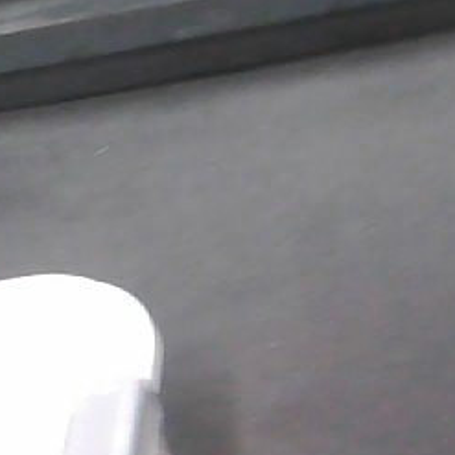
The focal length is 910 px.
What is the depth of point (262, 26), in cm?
86.6
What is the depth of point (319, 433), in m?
0.535
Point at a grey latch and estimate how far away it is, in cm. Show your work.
Pixel: (115, 428)
Edge pixels: (66, 439), (150, 454)
Apparent span = sqrt((150 - 66)^2 + (454 - 439)^2) = 85 px
True span: about 3.4 cm
Depth = focal length * true span / apparent span = 910 * 3.4 / 85 = 36.4 cm
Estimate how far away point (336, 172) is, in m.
0.733
